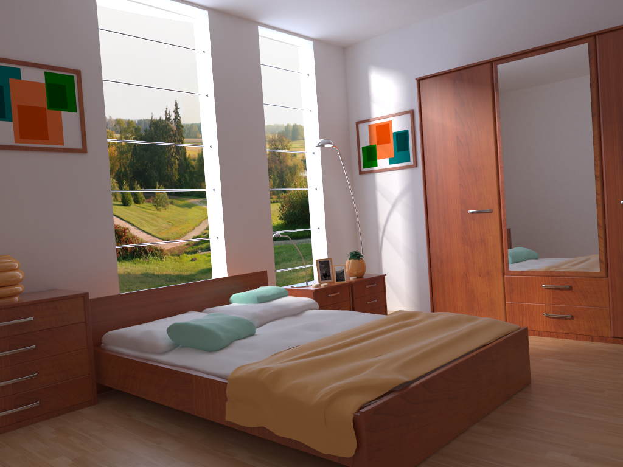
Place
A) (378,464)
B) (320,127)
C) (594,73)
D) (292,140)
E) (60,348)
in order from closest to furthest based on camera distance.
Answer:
(378,464) < (60,348) < (594,73) < (320,127) < (292,140)

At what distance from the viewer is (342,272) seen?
414 centimetres

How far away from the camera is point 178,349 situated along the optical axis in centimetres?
275

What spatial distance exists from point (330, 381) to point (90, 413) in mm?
1504

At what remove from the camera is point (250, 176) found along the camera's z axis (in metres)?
4.38

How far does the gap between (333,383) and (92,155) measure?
228 centimetres

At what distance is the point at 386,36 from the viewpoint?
16.4ft

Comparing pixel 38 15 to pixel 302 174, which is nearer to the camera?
pixel 38 15

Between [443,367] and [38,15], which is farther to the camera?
[38,15]

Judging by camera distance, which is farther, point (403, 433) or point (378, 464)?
point (403, 433)

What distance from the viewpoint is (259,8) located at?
13.8ft

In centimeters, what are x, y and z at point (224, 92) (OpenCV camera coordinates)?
(-68, -110, 421)

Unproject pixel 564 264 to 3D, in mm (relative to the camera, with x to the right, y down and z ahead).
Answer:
(1705, 211, 3630)

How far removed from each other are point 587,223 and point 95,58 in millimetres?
3345

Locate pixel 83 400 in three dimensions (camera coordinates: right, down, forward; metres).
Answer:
(-1.23, 0.90, 2.91)

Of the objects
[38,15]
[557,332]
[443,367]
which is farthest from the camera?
[557,332]

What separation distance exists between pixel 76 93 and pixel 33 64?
0.92 feet

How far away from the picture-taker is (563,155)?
3.59 meters

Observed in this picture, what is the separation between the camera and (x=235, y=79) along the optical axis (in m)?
4.29

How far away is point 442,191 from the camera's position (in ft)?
13.8

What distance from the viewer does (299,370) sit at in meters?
2.16

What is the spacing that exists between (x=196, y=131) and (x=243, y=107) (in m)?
2.14

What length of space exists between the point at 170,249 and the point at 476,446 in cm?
462
